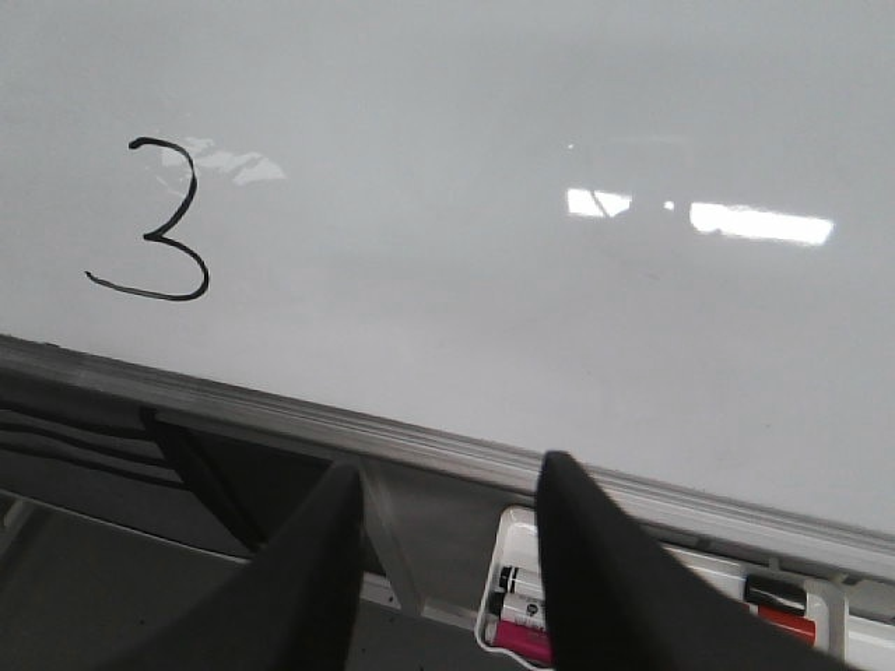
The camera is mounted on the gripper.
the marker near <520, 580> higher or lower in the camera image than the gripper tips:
lower
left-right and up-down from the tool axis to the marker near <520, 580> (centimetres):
right: 4 and down: 22
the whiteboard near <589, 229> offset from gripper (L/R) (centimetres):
right: 6
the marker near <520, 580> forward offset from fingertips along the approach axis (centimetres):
24
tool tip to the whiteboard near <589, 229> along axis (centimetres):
17
